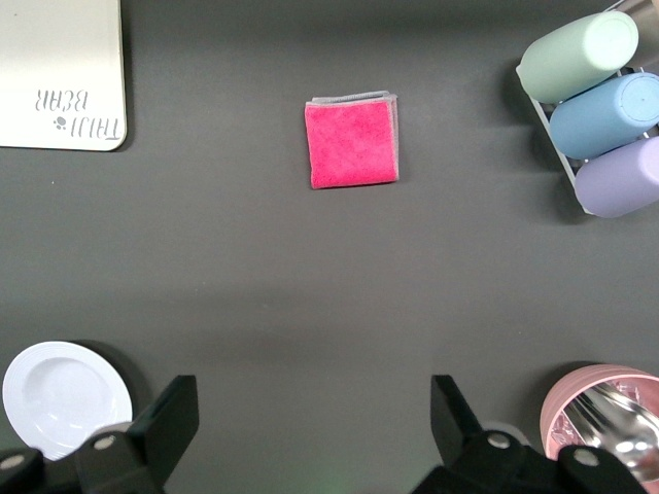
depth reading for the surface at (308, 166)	22 inches
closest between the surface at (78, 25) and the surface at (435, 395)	the surface at (435, 395)
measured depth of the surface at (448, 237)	22 inches
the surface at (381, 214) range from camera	23 inches
